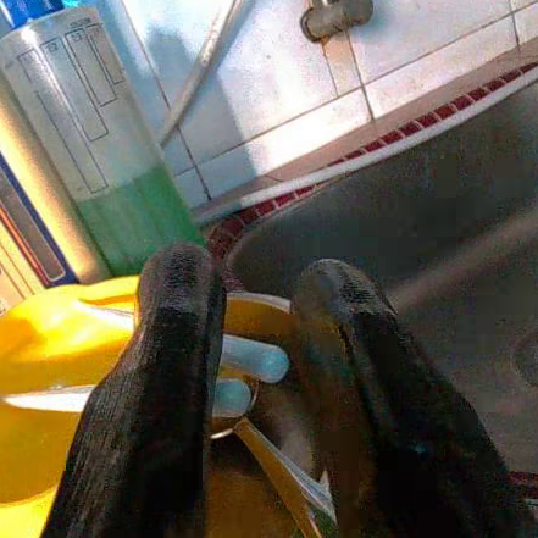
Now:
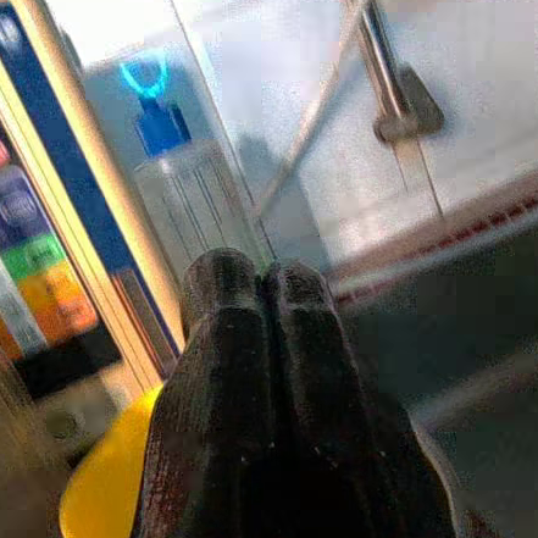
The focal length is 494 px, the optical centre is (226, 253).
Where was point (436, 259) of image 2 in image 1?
[363, 162]
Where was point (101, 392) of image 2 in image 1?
out of view
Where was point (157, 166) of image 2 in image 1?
[19, 35]
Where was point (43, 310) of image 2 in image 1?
out of view
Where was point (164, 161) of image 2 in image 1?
[25, 29]
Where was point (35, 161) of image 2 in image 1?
out of view
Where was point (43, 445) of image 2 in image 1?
out of view
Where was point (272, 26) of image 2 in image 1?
out of view
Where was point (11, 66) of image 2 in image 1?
out of view
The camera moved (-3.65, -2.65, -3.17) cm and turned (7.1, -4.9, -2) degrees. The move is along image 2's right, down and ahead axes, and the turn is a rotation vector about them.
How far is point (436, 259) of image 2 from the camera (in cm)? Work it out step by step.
In image 1: (363, 162)
Lens distortion: small
With the camera's turn undone = (363, 162) rotated by (-7.1, 4.9, 2) degrees = (409, 228)
Disparity in y = 228 - 259 = -31 px
Pixels from centre = 228 - 253 = -25 px
Depth = (focal length × move down - pixels from centre × move ahead) / disparity = (494 × (-2.65) - (-25) × (-3.17)) / (-31) = (-1309.1 - 79.25) / (-31) = -1388.35 / (-31) = 44.8 cm
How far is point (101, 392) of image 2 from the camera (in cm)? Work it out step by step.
In image 1: out of view, so can't triangulate
Depth by eye ≈ 30.3 cm
